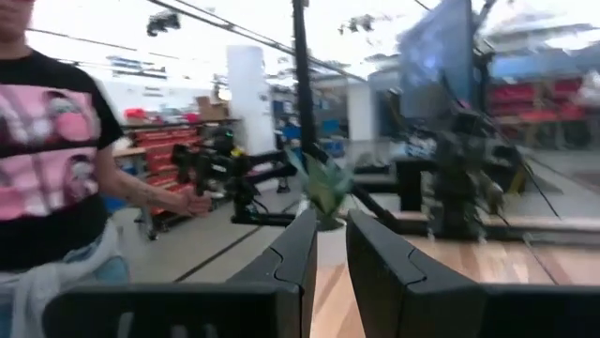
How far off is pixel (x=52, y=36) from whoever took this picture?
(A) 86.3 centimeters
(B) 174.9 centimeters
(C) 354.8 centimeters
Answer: C
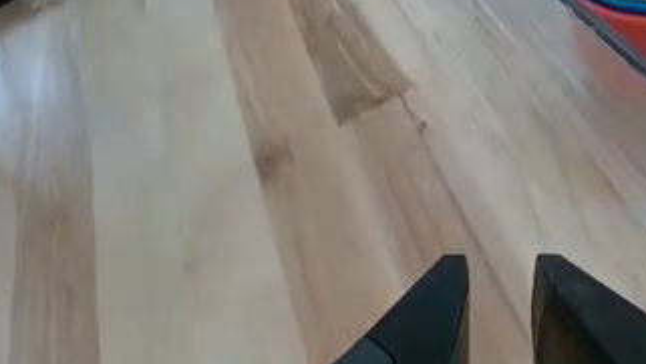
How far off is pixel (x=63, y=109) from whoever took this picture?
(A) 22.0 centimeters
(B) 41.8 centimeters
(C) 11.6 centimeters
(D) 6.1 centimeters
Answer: B
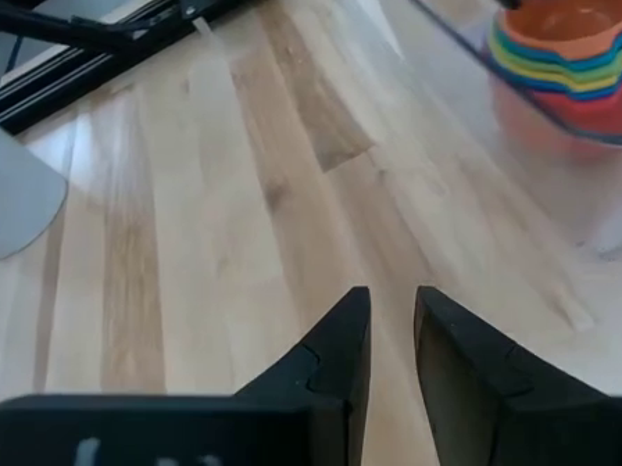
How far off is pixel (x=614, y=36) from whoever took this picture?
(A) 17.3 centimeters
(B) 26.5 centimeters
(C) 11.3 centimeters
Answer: A
